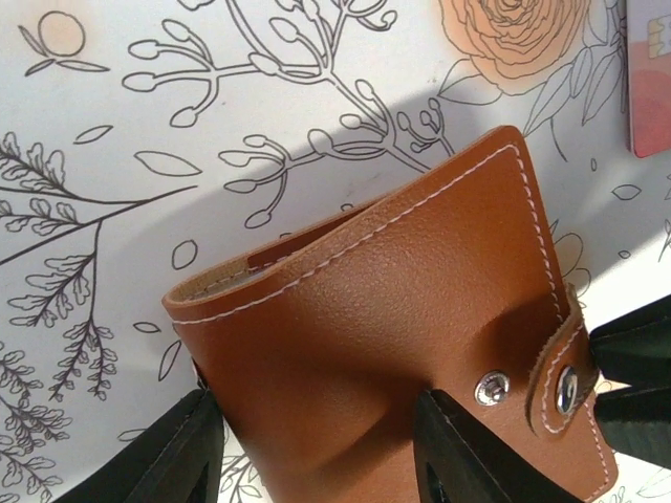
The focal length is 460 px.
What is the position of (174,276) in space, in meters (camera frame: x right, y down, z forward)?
(-0.031, 0.005, 0.086)

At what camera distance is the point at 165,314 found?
8.7cm

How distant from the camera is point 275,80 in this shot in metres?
0.084

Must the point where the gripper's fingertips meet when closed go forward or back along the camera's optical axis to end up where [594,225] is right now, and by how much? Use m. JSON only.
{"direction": "forward", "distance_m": 0.026}

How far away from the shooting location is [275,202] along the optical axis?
9.0 centimetres

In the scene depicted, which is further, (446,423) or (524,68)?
(524,68)

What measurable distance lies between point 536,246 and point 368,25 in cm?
5.6

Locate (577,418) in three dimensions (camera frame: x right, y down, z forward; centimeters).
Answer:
(5.8, 4.1, 11.3)

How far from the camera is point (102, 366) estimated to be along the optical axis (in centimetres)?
8.5

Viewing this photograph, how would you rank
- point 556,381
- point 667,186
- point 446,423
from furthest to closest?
point 667,186 > point 556,381 > point 446,423

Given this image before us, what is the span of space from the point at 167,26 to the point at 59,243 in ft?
0.138

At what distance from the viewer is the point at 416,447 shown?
0.094m

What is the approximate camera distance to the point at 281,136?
0.087m

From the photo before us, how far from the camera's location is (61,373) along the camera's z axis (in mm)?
83

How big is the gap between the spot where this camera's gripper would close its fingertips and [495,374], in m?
0.039

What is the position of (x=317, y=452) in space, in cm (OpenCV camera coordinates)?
(-0.4, 4.0, 9.0)

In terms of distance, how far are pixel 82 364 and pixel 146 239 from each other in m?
0.027

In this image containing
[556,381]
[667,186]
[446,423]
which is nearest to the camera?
[446,423]

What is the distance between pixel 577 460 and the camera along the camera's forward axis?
117mm

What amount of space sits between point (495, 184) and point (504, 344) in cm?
3.5

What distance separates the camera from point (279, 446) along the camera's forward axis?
8.8 cm

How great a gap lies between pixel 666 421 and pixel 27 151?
0.398 feet

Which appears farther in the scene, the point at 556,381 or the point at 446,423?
the point at 556,381

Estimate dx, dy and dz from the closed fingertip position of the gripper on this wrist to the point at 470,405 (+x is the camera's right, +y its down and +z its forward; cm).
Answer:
(3.2, -0.1, 0.5)

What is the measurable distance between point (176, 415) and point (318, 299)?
0.104ft

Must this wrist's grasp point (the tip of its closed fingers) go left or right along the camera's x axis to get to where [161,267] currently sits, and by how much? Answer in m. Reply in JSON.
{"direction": "left", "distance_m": 0.030}
